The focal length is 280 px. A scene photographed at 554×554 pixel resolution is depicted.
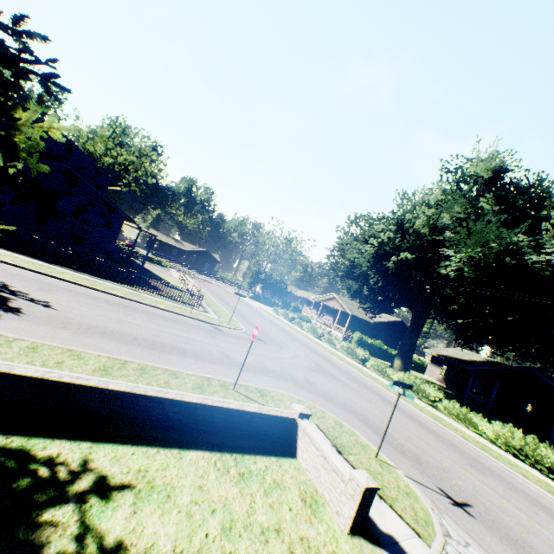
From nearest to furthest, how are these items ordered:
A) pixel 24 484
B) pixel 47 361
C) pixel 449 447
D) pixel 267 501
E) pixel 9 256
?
1. pixel 24 484
2. pixel 267 501
3. pixel 47 361
4. pixel 449 447
5. pixel 9 256

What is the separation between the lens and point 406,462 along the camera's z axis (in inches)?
370

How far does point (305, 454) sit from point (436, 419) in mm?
13972

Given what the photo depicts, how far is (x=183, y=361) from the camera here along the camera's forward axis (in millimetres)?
10414

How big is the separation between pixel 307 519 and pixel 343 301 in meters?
40.4

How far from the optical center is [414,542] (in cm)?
561

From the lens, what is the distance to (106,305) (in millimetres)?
13492

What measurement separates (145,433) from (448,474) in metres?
10.4

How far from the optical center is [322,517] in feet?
17.9

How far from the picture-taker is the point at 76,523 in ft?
11.9

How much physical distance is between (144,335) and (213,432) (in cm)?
642

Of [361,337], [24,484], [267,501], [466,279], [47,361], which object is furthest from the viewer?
[361,337]

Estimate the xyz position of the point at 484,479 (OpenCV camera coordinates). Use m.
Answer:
(7.98, 7.78, 10.66)

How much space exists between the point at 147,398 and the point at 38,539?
2.61 meters

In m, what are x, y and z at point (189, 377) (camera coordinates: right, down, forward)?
(-2.84, 3.26, 8.96)

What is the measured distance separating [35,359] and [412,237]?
2493 cm

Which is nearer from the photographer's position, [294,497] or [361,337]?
[294,497]

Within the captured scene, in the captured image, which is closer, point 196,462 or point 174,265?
point 196,462

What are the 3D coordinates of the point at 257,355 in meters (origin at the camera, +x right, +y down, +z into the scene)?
(-1.08, 4.34, 15.34)

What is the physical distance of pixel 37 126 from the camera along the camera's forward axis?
470 cm

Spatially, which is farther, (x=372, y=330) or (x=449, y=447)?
(x=372, y=330)

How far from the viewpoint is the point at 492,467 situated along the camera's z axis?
12.5 meters

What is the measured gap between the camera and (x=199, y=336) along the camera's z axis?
47.8 feet
